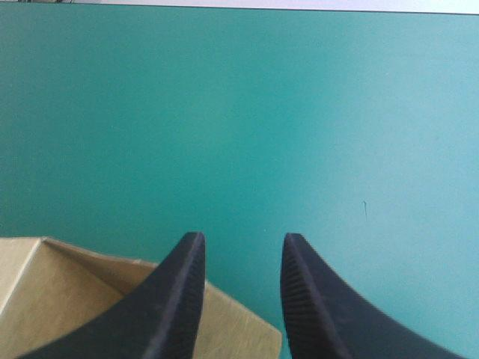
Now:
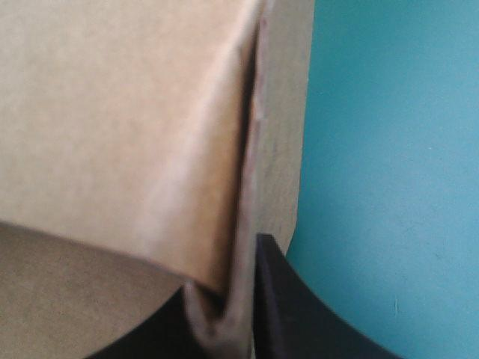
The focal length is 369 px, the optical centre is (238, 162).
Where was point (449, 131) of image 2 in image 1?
[270, 213]
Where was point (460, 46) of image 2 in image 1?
[268, 154]
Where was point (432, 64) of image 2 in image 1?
[254, 169]
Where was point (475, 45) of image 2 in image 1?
[277, 151]
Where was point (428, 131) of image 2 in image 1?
[258, 216]
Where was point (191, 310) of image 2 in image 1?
on the gripper
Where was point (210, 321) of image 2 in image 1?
on the gripper
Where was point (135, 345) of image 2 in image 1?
on the gripper
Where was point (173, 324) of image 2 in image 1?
on the gripper
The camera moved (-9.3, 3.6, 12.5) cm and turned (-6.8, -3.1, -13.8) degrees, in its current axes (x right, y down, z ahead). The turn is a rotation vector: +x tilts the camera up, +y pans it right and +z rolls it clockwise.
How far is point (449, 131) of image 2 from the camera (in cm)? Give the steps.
In image 1: (270, 213)
Lens distortion: small
With the camera's turn undone = (270, 213) rotated by (6.8, 3.1, 13.8) degrees = (282, 178)
Shift in x = 282 - 449 = -167 px
Pixels from centre = 282 - 238 = 44 px
Depth = (focal length × move right - pixels from centre × move ahead) / shift = (369 × (-9.3) - 44 × 12.5) / (-167) = (-3431.7 - 550) / (-167) = -3981.7 / (-167) = 23.8 cm
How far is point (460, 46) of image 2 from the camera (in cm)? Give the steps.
In image 1: (268, 154)
Lens distortion: small
With the camera's turn undone = (268, 154) rotated by (6.8, 3.1, 13.8) degrees = (295, 120)
Shift in x = 295 - 460 = -165 px
Pixels from centre = 295 - 238 = 57 px
Depth = (focal length × move right - pixels from centre × move ahead) / shift = (369 × (-9.3) - 57 × 12.5) / (-165) = (-3431.7 - 712.5) / (-165) = -4144.2 / (-165) = 25.1 cm
